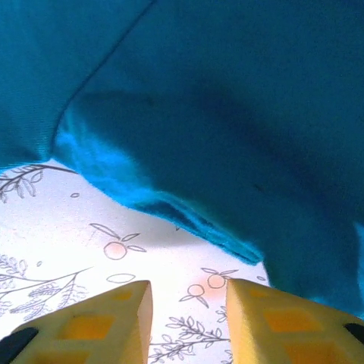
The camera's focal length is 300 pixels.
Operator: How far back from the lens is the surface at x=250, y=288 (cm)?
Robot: around 8.2 cm
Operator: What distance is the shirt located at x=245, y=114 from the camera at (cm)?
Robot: around 8.8 cm
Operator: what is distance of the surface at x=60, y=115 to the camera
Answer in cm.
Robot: around 9.1 cm
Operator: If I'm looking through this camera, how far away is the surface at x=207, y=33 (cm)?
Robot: around 8.1 cm
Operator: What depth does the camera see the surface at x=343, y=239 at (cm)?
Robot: around 9.6 cm
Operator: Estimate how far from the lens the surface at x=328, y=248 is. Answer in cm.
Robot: around 9.6 cm
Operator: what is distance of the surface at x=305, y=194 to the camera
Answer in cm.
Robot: around 9.3 cm
